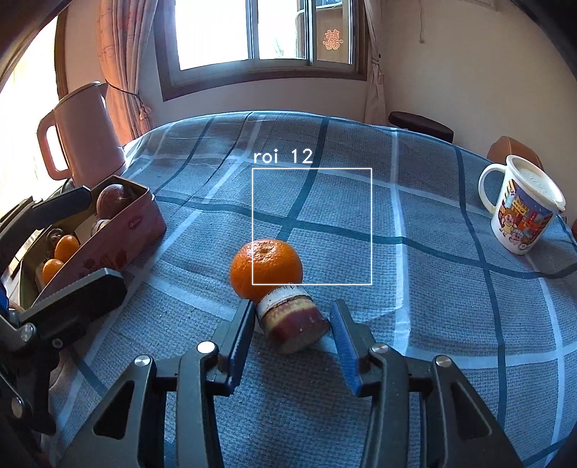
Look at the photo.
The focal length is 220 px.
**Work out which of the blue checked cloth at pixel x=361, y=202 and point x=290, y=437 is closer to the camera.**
Point x=290, y=437

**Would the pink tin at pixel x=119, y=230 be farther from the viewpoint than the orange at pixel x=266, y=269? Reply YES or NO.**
YES

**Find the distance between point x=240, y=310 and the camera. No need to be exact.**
0.10 m

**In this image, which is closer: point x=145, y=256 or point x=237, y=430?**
Point x=237, y=430

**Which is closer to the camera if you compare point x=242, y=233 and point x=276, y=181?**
Point x=242, y=233

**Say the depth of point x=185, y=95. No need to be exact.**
0.85 m

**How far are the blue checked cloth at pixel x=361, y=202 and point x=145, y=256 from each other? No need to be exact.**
0.23 m

